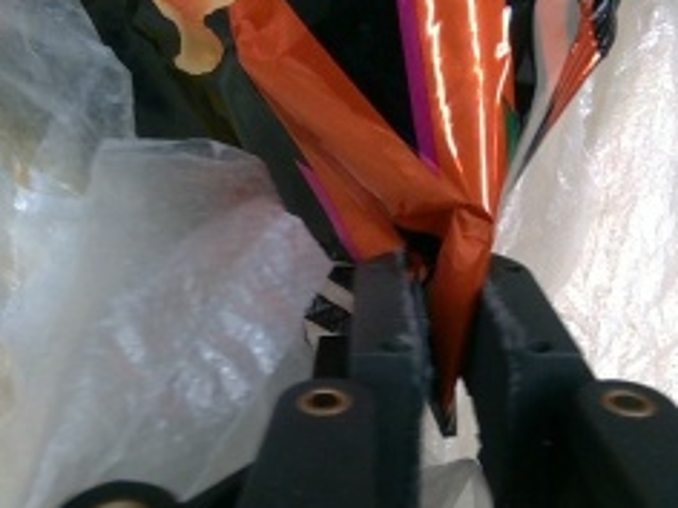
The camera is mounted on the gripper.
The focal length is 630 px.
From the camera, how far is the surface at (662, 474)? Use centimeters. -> It's about 5.7 cm away.
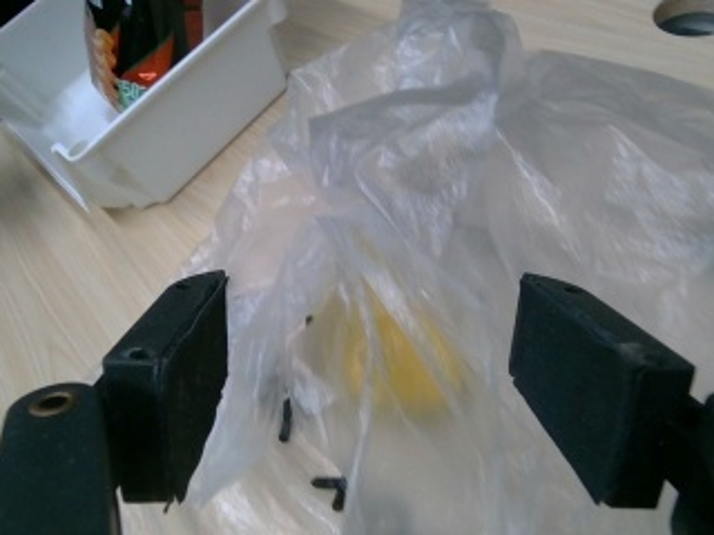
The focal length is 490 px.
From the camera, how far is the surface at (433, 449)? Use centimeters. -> It's about 21.2 cm away.
